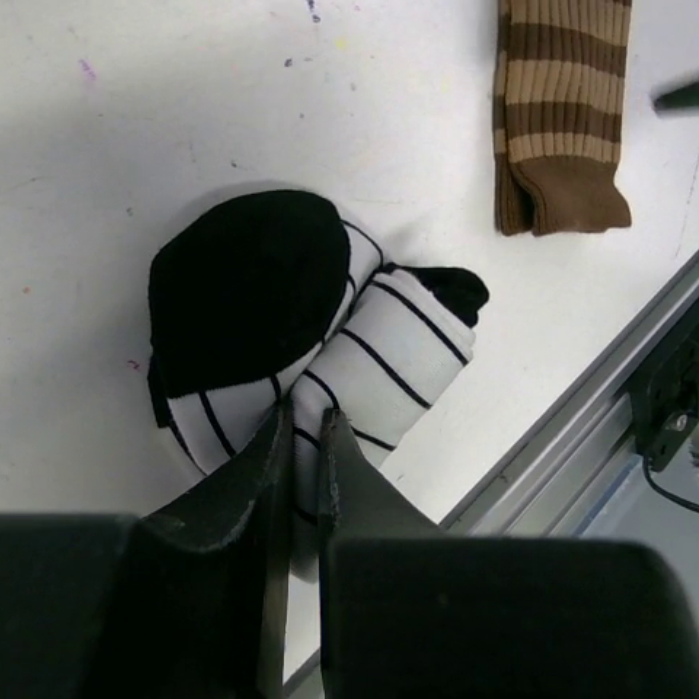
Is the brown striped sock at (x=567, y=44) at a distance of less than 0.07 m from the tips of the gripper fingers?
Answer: no
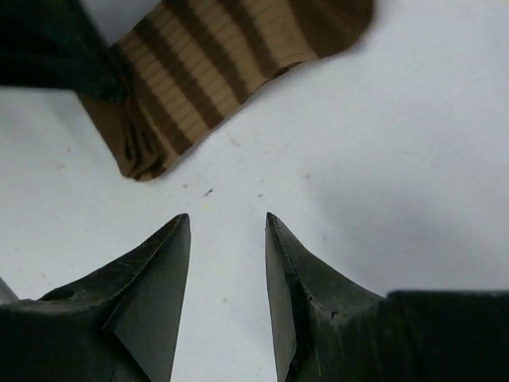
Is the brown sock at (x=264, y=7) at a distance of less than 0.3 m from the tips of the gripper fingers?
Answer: yes
